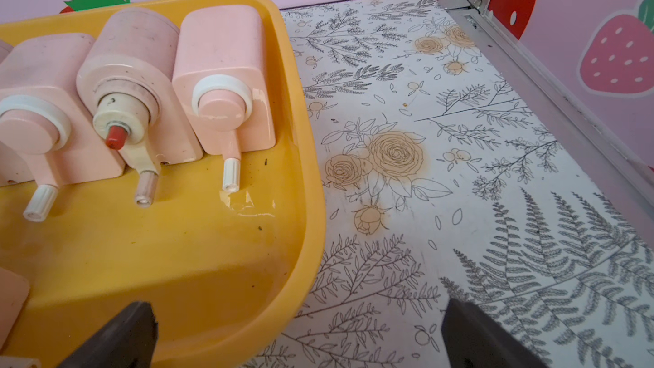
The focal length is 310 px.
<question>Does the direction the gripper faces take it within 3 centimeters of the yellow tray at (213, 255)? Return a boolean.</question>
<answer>False</answer>
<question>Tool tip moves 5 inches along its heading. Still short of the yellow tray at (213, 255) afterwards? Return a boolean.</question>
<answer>False</answer>
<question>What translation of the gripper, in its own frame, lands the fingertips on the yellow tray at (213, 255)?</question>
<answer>Left 5.3 centimeters / down 5.1 centimeters / forward 7.8 centimeters</answer>
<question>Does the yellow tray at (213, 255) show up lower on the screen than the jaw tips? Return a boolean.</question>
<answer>False</answer>
